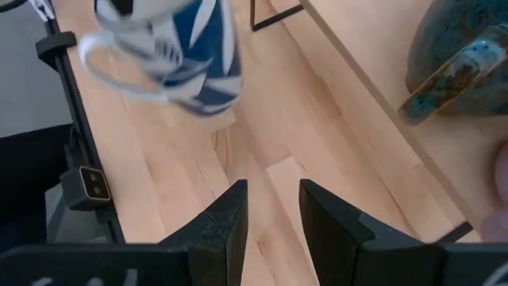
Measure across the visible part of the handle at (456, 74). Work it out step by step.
Physical size ≈ 1.5 cm
Edge pixels: (446, 61), (467, 88)
Size in pixels = √((467 − 446)² + (88 − 61)²) = 34 px
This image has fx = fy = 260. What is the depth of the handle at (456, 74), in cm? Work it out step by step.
Distance from the camera = focal length × physical size / size in pixels = 260 × 1.5 / 34 = 11.5 cm
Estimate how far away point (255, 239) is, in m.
0.325
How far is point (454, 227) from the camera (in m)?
0.323
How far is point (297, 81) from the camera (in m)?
0.388
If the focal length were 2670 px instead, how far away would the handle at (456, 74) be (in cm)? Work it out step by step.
Distance from the camera = focal length × physical size / size in pixels = 2670 × 1.5 / 34 = 117.8 cm
